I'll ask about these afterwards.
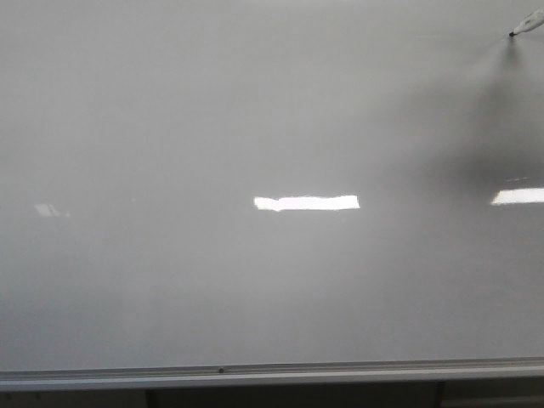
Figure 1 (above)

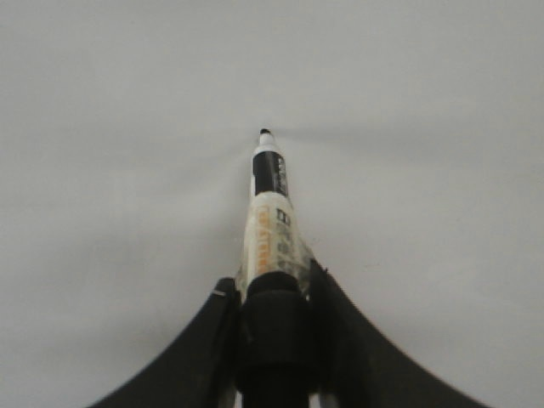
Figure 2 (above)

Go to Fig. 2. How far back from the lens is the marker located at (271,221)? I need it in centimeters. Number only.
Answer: 13.1
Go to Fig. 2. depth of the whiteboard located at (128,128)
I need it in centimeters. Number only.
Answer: 19.9
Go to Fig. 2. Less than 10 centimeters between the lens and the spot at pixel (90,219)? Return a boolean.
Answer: false
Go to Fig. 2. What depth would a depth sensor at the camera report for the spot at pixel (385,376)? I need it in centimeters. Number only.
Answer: 6.8
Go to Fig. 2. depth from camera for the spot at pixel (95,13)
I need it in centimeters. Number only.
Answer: 18.2
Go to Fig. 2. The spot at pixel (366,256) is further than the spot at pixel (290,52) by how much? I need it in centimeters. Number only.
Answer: 4.6
